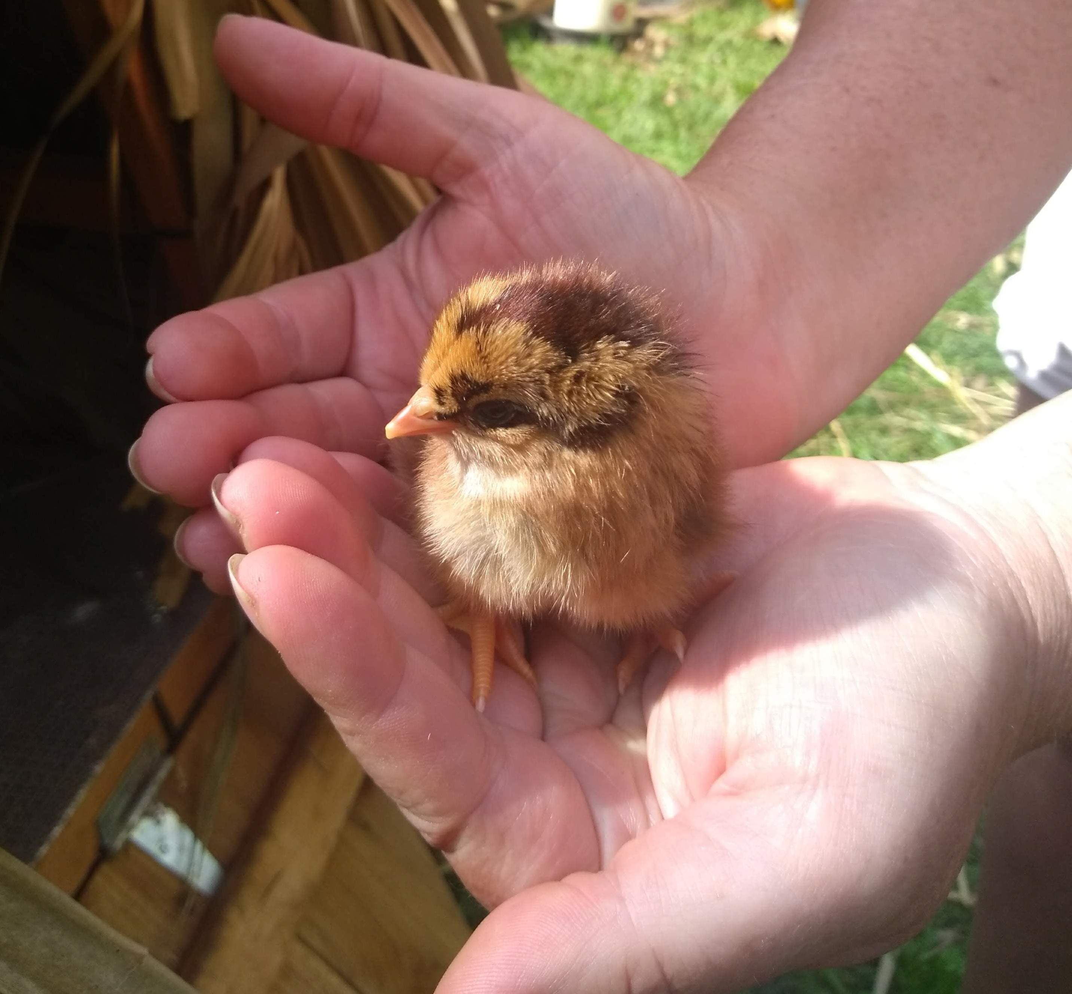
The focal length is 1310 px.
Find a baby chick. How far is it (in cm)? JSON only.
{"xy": [563, 462], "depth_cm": 25.5}
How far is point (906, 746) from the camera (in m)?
0.235
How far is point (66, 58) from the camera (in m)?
0.301
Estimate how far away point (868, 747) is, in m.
0.234
